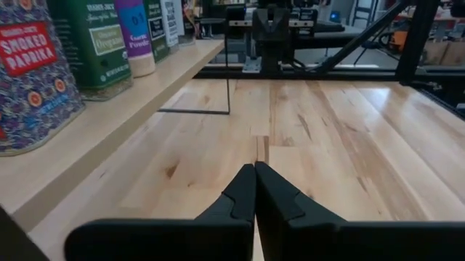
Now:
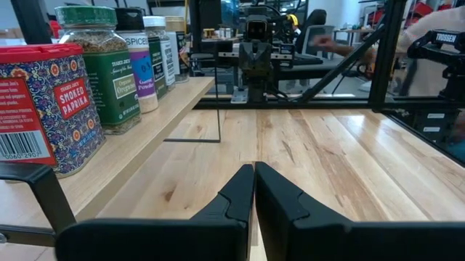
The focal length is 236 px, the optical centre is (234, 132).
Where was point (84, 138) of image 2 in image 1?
[49, 104]
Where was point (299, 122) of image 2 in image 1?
[317, 95]
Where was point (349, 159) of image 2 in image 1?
[374, 137]
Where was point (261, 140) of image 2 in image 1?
[274, 113]
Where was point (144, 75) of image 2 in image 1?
[137, 29]
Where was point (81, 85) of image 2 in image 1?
[41, 32]
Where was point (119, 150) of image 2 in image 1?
[98, 120]
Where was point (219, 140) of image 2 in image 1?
[228, 112]
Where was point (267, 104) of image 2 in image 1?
[282, 74]
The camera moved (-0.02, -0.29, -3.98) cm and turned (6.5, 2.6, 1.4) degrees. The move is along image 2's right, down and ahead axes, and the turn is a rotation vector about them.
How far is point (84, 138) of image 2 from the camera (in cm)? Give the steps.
Same point in image 1: (49, 104)
Lens distortion: small
Without the rotation = (49, 104) rotated by (-6.5, -2.6, -1.4) degrees = (32, 135)
Shift in x = 32 − 84 = -52 px
Pixels from centre = 32 − 234 = -202 px
Depth = (focal length × move right − pixels from centre × move ahead) ÷ shift = (236 × (-0.02) − (-202) × (-3.98)) ÷ (-52) = (-4.72 − 803.96) ÷ (-52) = -808.68 ÷ (-52) = 15.6 cm
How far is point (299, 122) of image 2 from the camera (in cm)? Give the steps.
Same point in image 1: (317, 95)
Lens distortion: small
Without the rotation = (317, 95) rotated by (-6.5, -2.6, -1.4) degrees = (304, 121)
Shift in x = 304 − 299 = 5 px, too small to triangulate
Estimated depth ≈ 56.3 cm
